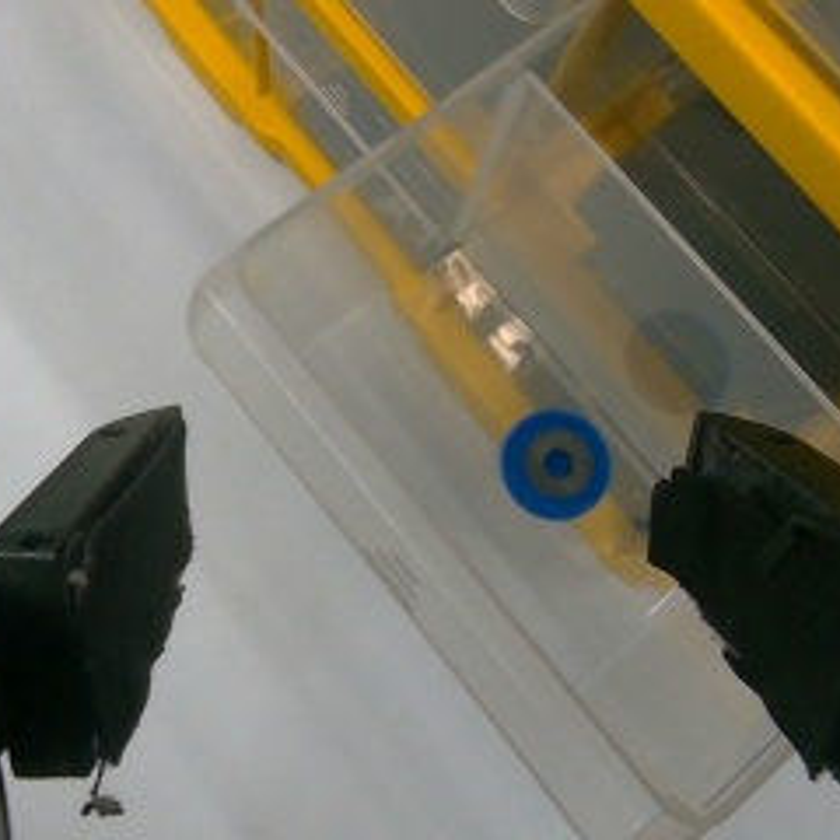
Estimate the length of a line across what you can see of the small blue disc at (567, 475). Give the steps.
Real span ≈ 2.8 cm
Edges: (518, 426), (595, 502)
Span in the image = √((595 - 518)² + (502 - 426)²) = 108 px
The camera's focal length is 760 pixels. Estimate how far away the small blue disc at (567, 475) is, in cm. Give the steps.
Distance = focal length · real span / span in the image = 760 · 2.8 / 108 = 19.7 cm
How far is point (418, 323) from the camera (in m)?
0.316
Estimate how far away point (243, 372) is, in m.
0.128
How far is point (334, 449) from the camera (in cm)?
12.3
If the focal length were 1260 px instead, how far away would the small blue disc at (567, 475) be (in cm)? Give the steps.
Distance = focal length · real span / span in the image = 1260 · 2.8 / 108 = 32.7 cm
